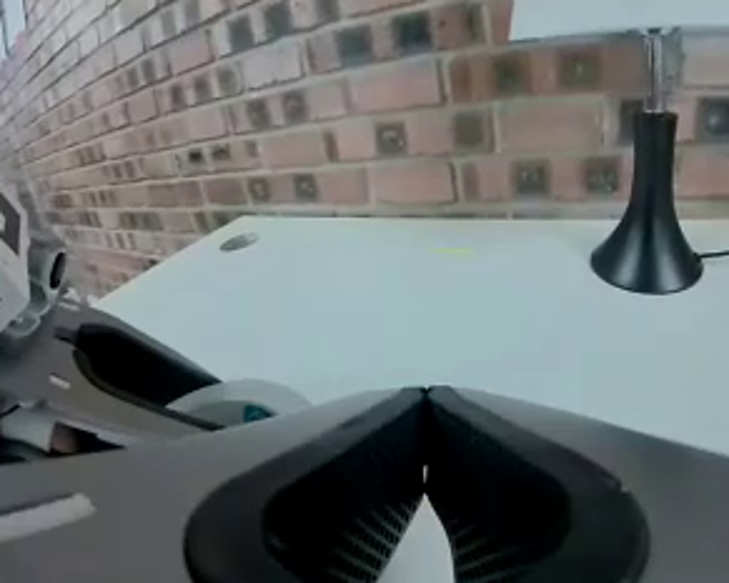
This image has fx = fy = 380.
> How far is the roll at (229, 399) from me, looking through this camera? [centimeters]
Depth: 18.7 cm.
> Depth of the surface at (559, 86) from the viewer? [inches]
The depth is 12.0 in.
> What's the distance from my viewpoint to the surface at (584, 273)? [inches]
Looks like 11.4 in.
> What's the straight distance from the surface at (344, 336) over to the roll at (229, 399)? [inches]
Around 5.2 in, point to point.
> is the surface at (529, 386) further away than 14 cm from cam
yes
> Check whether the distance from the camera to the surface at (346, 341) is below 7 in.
no
